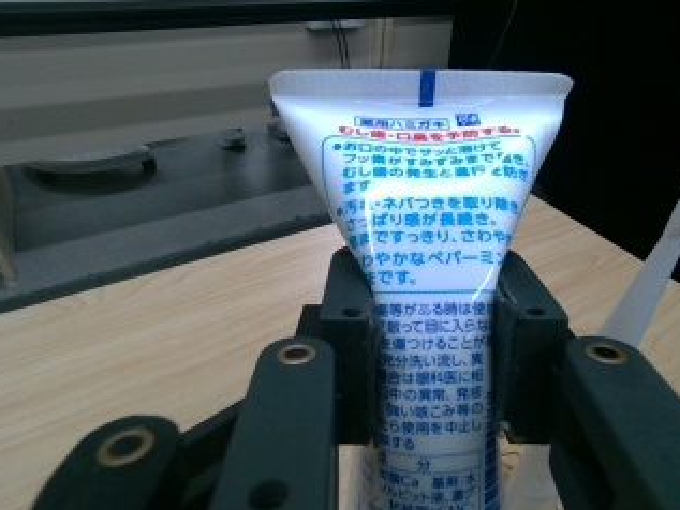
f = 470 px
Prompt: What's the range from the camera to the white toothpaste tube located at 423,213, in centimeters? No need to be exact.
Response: Depth: 9 cm.

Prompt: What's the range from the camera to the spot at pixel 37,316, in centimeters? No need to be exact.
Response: Depth: 39 cm.

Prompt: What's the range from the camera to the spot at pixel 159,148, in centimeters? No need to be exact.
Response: Depth: 188 cm.

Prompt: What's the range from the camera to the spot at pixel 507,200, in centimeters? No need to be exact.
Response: Depth: 9 cm.

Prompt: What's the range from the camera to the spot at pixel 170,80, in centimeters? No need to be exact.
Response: Depth: 122 cm.

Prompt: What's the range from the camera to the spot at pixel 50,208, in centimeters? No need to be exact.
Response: Depth: 153 cm.

